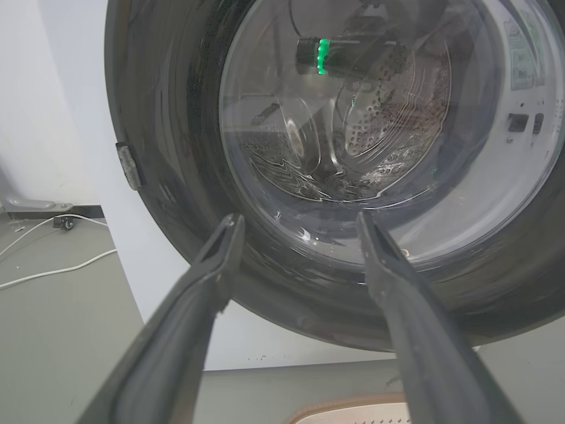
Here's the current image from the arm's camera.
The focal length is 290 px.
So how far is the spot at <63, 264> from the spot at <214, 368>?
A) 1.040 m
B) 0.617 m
B
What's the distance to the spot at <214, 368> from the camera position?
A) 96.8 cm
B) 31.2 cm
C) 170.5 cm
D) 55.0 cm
D
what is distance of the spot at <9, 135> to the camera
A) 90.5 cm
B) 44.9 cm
A
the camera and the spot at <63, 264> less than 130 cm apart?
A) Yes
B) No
A
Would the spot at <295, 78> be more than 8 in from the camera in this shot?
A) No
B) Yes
B
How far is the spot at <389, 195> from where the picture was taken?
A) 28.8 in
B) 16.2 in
B
